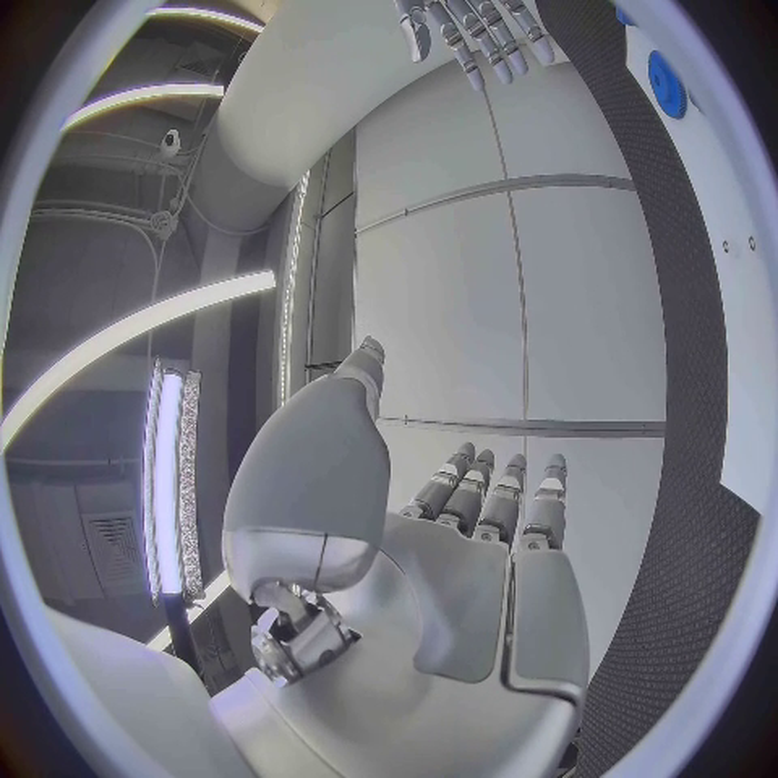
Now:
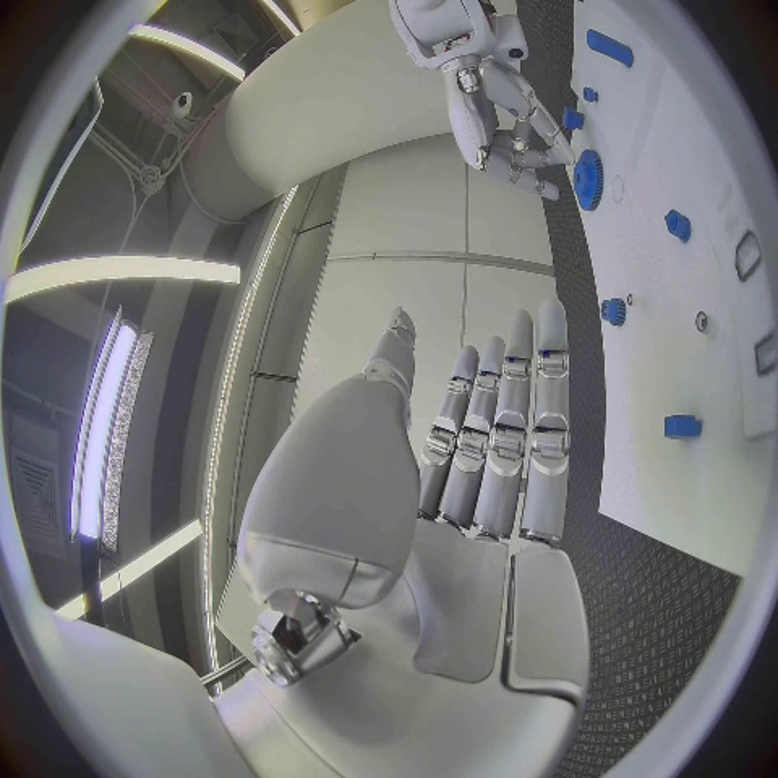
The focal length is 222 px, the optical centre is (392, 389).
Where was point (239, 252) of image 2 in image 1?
[268, 256]
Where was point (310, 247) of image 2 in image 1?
[337, 226]
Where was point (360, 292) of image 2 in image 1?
[400, 254]
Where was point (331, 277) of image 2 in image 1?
[366, 249]
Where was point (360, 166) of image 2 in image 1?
[370, 125]
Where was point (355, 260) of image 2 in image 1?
[388, 222]
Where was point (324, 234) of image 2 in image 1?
[349, 207]
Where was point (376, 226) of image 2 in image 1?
[402, 180]
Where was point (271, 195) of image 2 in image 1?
[285, 190]
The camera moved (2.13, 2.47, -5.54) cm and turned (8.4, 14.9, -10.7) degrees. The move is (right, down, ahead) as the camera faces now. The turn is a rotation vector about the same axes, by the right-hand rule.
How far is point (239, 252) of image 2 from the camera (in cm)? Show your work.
In image 1: (268, 256)
Lens distortion: too large to triangulate
Estimated depth ≈ 113.2 cm
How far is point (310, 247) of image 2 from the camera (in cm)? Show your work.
In image 1: (337, 226)
Lens distortion: too large to triangulate
Estimated depth ≈ 141.4 cm
